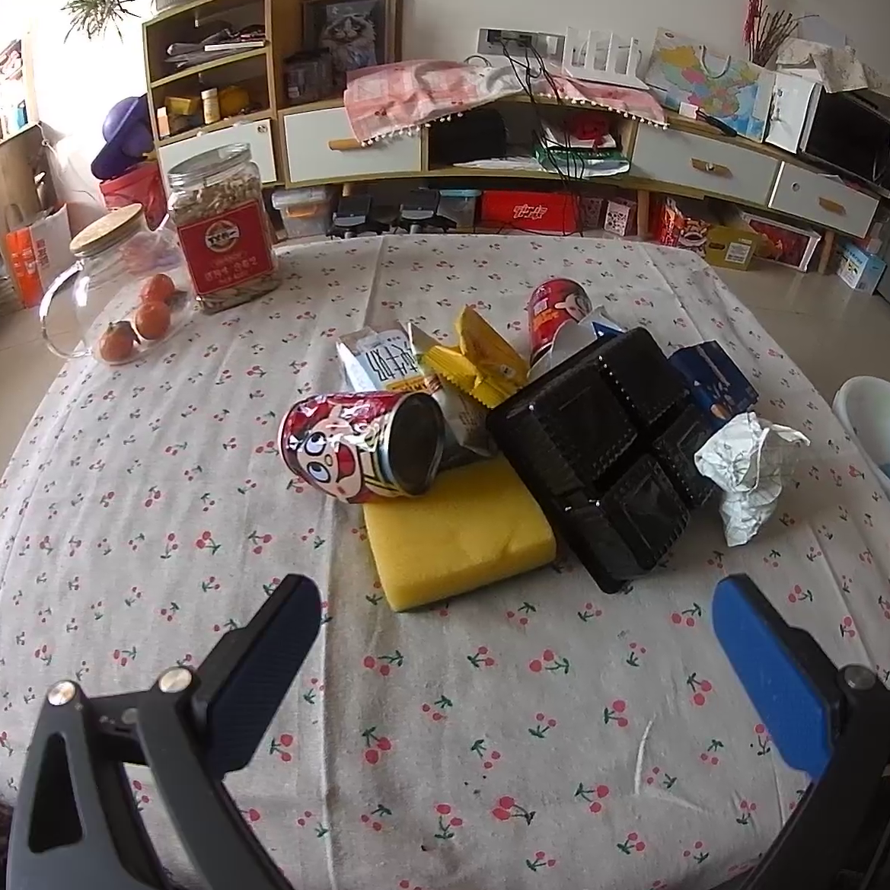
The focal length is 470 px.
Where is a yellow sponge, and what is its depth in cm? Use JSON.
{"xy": [477, 531], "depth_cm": 22.2}
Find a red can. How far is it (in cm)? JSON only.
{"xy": [363, 448], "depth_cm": 20.7}
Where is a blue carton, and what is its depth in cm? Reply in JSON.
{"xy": [722, 389], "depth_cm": 28.7}
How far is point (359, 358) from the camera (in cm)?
28.4
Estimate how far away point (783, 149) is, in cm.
107.6
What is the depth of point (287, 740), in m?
0.165
